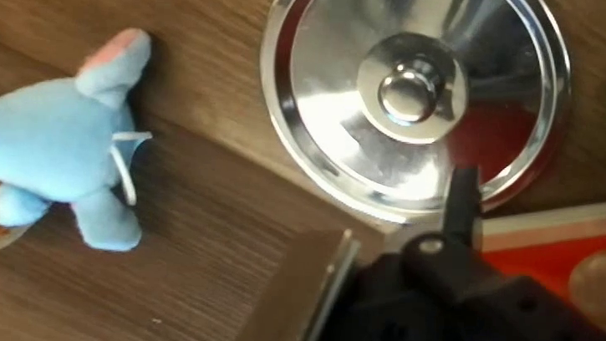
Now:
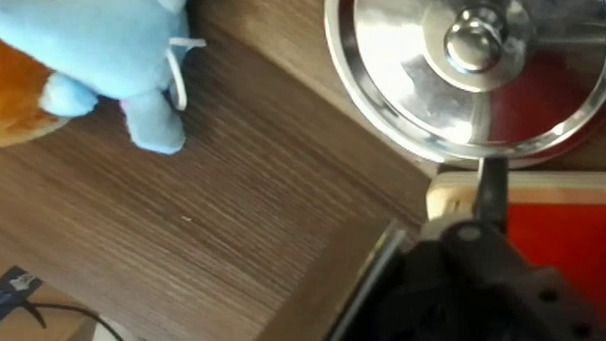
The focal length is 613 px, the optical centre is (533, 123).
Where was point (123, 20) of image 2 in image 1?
[61, 121]
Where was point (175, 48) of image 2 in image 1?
[119, 144]
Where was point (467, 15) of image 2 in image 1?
[401, 68]
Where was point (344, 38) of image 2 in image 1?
[283, 106]
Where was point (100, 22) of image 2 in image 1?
[39, 125]
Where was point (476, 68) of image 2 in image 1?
[415, 119]
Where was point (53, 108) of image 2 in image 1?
[2, 219]
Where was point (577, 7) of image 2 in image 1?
[504, 44]
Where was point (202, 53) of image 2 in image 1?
[152, 146]
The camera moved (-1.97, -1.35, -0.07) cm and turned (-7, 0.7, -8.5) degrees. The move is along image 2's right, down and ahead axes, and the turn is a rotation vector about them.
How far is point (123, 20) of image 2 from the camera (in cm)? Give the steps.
Same point in image 1: (61, 121)
Lens distortion: small
Corrected for the turn = (61, 121) rotated by (7, -0.7, 8.5) degrees = (53, -27)
Parallax in x = 53 - 123 = -70 px
Pixels from centre = 53 - 533 = -480 px
Depth = (focal length * move right - pixels from centre * move ahead) / parallax = (613 * (-1.97) - (-480) * (-0.07)) / (-70) = (-1207.61 - 33.6) / (-70) = -1241.21 / (-70) = 17.7 cm
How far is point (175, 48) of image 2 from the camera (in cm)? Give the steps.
Same point in image 1: (119, 144)
Lens distortion: small
Corrected for the turn = (119, 144) rotated by (7, -0.7, 8.5) degrees = (111, 6)
Parallax in x = 111 - 175 = -64 px
Pixels from centre = 111 - 533 = -422 px
Depth = (focal length * move right - pixels from centre * move ahead) / parallax = (613 * (-1.97) - (-422) * (-0.07)) / (-64) = (-1207.61 - 29.54) / (-64) = -1237.15 / (-64) = 19.3 cm
